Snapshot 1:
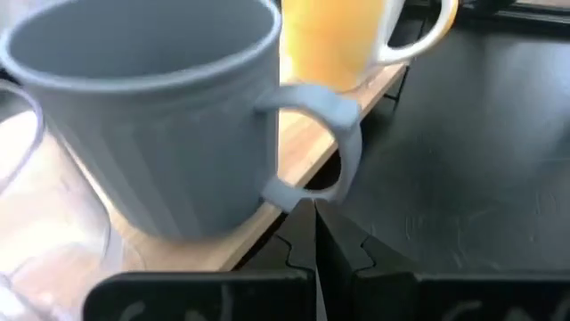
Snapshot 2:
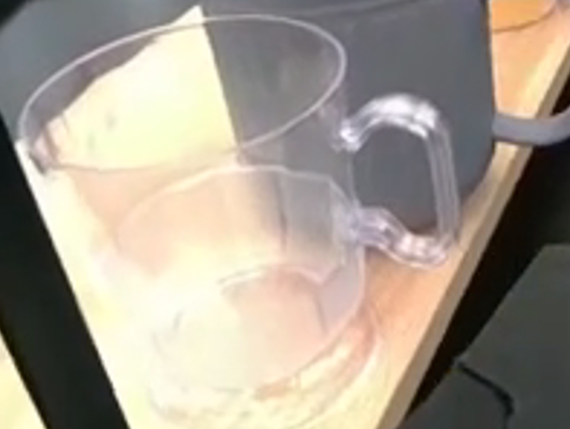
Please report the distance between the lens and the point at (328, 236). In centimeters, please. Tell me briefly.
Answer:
I'd estimate 22.7 centimeters.
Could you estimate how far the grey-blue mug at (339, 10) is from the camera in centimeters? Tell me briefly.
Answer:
I'd estimate 24.5 centimeters.
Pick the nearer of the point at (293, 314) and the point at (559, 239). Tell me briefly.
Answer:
Going with the point at (293, 314).
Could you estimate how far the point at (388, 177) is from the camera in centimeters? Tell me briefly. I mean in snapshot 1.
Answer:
Roughly 24.2 centimeters.
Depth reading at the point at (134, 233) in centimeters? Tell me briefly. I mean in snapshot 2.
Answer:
22.1 centimeters from the camera.
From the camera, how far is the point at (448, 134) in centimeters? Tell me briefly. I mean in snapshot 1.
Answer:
Around 28.6 centimeters.
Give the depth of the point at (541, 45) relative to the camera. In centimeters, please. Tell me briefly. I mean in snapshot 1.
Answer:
44.6 centimeters, roughly.
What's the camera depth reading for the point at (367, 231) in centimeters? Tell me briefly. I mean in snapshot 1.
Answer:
Its depth is about 20.5 centimeters.
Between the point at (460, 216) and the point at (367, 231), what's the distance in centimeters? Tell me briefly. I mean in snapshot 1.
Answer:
7.5 centimeters or so.
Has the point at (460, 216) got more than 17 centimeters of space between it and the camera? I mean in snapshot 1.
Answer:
Yes.
